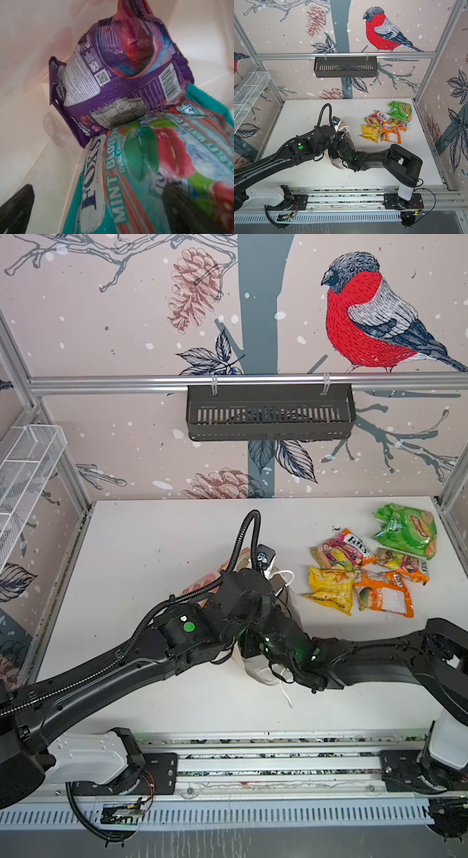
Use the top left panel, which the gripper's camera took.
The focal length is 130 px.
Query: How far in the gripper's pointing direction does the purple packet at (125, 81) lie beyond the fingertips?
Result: Looks like 5.6 cm.
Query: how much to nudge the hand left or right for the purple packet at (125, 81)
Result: Roughly 2.5 cm right for the purple packet at (125, 81).
